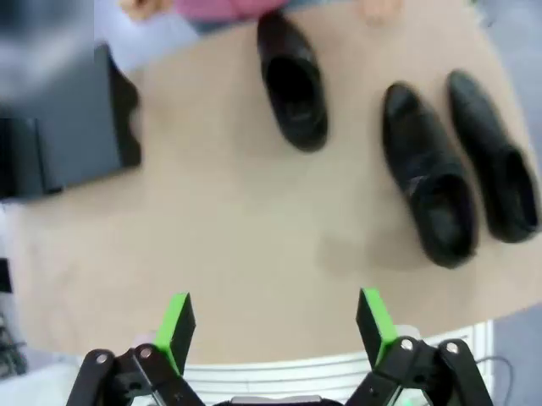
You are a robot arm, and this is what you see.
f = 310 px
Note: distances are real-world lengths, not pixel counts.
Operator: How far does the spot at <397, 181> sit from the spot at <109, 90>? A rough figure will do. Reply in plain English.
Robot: In the real scene, the spot at <109, 90> and the spot at <397, 181> are separated by 49 cm, point to point.
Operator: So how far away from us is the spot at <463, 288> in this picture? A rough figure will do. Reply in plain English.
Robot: From the viewpoint of this photo, the spot at <463, 288> is 39 cm away.
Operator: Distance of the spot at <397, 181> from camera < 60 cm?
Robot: Yes
